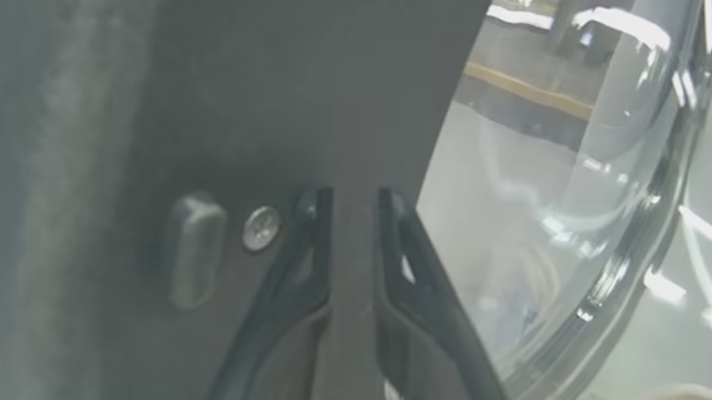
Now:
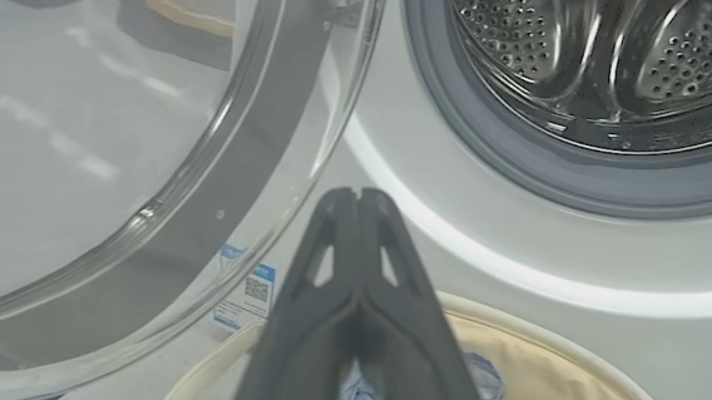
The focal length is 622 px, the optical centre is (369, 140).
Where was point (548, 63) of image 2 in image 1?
out of view
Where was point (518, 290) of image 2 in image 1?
out of view
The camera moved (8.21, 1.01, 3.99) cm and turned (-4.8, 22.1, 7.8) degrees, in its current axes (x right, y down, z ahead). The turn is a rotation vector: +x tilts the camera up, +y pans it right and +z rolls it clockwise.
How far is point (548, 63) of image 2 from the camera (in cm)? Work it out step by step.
Match in image 1: out of view, so can't triangulate
Estimated depth ≈ 79.6 cm
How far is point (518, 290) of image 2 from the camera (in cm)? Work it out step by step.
Match in image 1: out of view, so can't triangulate
Estimated depth ≈ 50.4 cm
